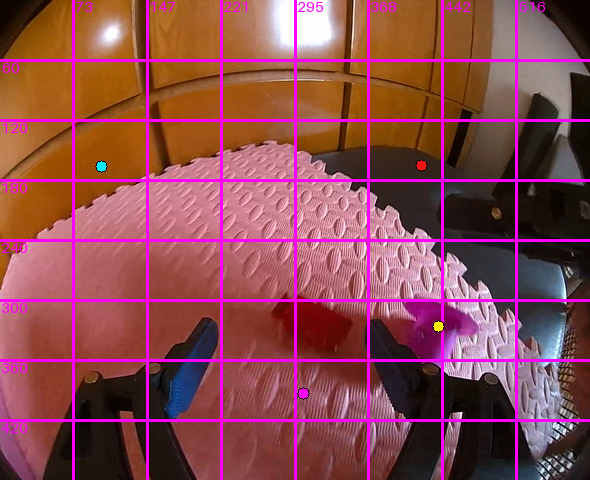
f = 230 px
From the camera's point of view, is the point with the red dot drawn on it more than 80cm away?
no
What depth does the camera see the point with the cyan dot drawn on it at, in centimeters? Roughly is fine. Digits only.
26
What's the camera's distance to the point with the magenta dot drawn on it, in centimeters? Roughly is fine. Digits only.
12
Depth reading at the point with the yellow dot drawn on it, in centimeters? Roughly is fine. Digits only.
11
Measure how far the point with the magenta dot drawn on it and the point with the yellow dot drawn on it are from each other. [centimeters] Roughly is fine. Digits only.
9
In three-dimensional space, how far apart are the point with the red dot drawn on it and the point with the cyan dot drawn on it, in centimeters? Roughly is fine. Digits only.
62
